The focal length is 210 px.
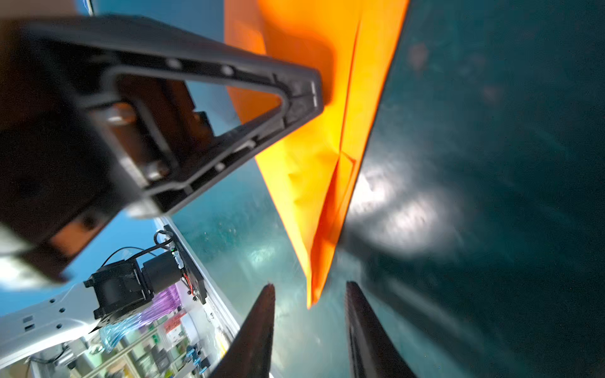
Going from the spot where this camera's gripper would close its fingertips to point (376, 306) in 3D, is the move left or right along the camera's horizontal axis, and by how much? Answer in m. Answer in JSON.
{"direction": "right", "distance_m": 0.034}

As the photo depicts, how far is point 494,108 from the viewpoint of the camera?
0.051m

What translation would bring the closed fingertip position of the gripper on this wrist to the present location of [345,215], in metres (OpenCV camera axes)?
(0.019, -0.034, 0.000)

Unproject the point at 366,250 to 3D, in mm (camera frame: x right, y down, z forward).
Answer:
(27, 31, 92)

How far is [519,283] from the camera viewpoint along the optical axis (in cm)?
5.7

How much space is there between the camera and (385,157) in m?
0.074

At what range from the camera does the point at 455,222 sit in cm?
6.4

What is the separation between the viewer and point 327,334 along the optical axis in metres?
0.134

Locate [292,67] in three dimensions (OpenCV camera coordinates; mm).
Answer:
(-4, -34, 71)

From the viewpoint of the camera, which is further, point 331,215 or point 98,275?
point 98,275

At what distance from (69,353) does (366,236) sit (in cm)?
52.1

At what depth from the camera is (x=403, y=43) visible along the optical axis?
0.061 metres

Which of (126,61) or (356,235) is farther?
(356,235)

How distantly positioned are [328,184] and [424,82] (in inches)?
2.00

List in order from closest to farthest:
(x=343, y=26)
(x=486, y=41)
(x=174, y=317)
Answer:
(x=486, y=41)
(x=343, y=26)
(x=174, y=317)

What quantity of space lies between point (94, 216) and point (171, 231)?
1.515 ft

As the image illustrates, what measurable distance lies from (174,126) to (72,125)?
2.7cm

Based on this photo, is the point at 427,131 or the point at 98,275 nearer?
the point at 427,131

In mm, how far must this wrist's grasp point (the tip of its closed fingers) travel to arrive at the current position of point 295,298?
65

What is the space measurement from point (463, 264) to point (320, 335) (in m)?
0.112

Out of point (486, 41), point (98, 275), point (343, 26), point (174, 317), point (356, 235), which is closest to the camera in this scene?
point (486, 41)

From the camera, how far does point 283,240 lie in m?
0.140

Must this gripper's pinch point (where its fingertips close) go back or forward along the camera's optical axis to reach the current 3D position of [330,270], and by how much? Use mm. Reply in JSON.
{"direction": "forward", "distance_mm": 20}

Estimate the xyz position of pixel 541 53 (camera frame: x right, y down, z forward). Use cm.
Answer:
(4.9, -2.4, 4.4)

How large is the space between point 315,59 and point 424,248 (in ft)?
0.251

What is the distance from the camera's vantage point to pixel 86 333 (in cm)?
29.3

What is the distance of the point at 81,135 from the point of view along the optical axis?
66 millimetres
